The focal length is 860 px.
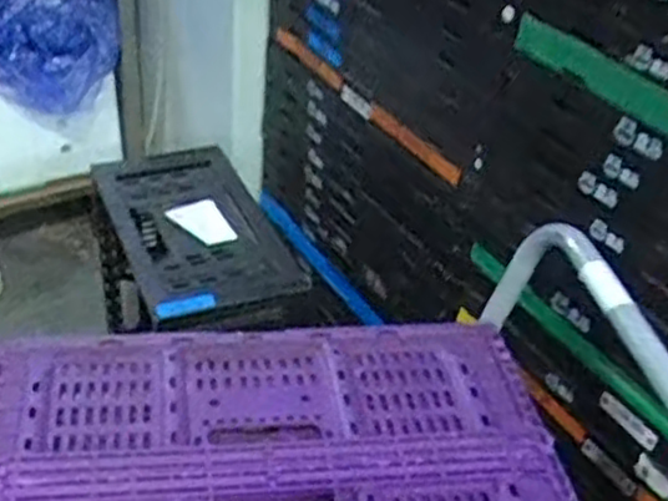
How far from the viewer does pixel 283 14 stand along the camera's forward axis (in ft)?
4.54

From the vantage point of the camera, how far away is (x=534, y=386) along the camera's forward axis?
108.0 cm

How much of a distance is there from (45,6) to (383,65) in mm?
784

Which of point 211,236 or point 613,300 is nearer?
point 613,300

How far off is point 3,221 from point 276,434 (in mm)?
1220

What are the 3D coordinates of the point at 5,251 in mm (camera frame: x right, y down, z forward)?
(-731, 1, 1884)

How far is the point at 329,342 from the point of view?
98.9 centimetres

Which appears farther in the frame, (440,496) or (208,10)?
(208,10)

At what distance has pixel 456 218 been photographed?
1.14 meters

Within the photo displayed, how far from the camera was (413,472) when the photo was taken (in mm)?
857

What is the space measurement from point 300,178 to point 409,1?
17.47 inches

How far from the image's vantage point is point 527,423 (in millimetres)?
915

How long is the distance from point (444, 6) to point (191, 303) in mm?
485

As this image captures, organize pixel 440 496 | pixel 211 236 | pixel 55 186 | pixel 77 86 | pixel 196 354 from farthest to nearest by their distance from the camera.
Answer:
1. pixel 55 186
2. pixel 77 86
3. pixel 211 236
4. pixel 196 354
5. pixel 440 496

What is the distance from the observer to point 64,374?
90.5 cm

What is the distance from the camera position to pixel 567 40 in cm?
91.5

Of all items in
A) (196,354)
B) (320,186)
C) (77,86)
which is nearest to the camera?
(196,354)

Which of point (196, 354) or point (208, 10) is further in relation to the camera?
point (208, 10)

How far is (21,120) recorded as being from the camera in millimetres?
1756

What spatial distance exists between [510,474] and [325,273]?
738 mm

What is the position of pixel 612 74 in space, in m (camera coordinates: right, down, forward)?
(0.272, -0.172, 0.858)

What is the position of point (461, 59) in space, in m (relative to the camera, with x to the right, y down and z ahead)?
(0.155, -0.233, 1.058)

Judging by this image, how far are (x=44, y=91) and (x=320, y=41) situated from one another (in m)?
0.66
